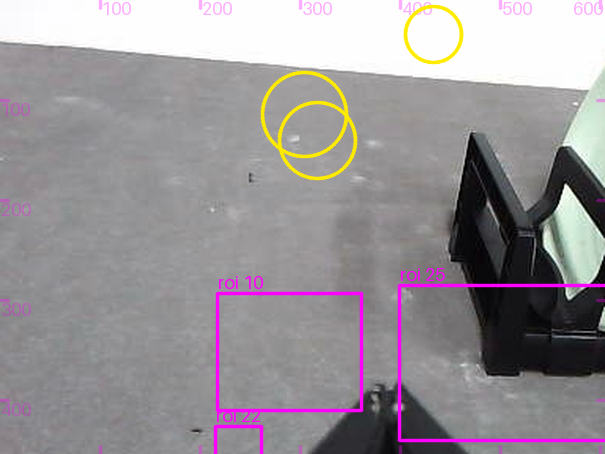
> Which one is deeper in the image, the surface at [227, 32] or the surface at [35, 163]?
the surface at [227, 32]
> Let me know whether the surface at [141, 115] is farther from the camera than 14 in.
yep
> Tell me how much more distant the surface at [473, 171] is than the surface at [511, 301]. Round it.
about 3 in
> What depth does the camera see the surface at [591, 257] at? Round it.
about 15 in
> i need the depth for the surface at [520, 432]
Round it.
about 12 in
